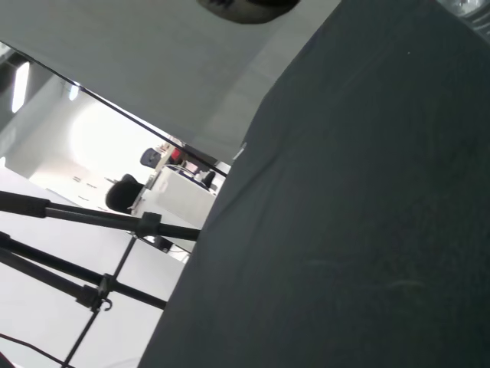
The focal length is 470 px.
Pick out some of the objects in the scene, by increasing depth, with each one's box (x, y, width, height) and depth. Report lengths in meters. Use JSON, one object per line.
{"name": "black tripod", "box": [0, 192, 200, 176], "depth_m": 0.906}
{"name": "white desk", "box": [132, 167, 84, 84], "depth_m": 2.670}
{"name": "black office chair", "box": [201, 171, 15, 18], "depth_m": 3.305}
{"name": "black office chair", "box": [106, 174, 38, 40], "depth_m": 3.418}
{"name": "black office chair", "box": [140, 148, 22, 21], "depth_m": 6.904}

